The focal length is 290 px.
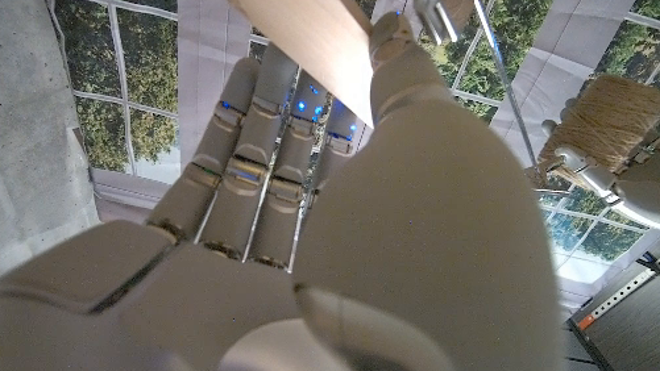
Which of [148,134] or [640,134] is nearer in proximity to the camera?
[640,134]

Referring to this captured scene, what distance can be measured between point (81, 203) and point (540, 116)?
126.1 cm

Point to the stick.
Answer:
[306,25]

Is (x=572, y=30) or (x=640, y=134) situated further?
(x=572, y=30)

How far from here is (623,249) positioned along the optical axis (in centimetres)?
90.3

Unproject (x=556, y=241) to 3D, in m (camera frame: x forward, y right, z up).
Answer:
(0.886, 0.635, -0.148)

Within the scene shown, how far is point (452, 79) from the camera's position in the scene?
2.189 feet

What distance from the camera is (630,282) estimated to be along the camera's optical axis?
1.761 meters

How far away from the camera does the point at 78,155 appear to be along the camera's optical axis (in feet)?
2.437

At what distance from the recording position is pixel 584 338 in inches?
74.70

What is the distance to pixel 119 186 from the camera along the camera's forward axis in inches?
31.07

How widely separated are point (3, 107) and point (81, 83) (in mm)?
149

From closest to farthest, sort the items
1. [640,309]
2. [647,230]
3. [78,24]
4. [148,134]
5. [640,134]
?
[640,134] → [78,24] → [148,134] → [647,230] → [640,309]

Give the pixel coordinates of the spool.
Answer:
(605, 119)

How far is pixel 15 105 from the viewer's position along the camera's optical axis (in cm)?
58.4

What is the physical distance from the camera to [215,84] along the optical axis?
653mm

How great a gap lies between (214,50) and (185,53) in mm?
66

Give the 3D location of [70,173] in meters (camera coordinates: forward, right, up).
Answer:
(0.771, -0.741, 0.033)

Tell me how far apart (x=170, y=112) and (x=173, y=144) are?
8.0 centimetres
